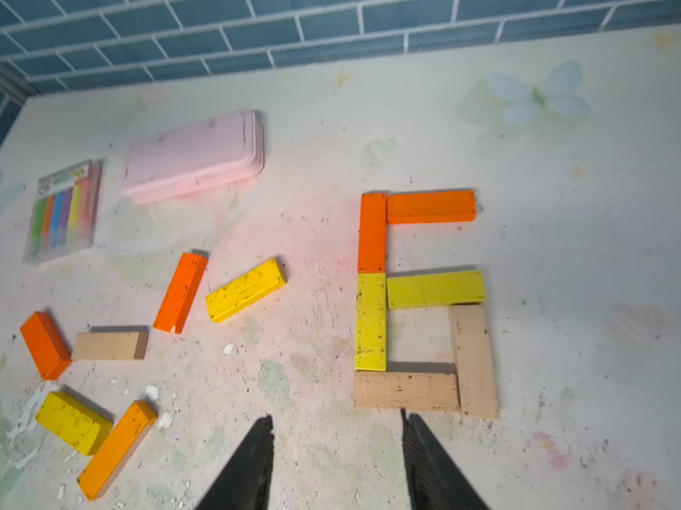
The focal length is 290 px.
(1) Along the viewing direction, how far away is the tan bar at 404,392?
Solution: 10.0 inches
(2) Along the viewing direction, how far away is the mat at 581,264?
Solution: 11.1 inches
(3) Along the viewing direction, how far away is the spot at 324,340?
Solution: 11.7 inches
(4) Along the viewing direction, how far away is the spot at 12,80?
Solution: 22.1 inches
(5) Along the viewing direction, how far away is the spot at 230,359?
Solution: 12.1 inches
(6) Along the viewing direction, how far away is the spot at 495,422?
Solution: 9.8 inches
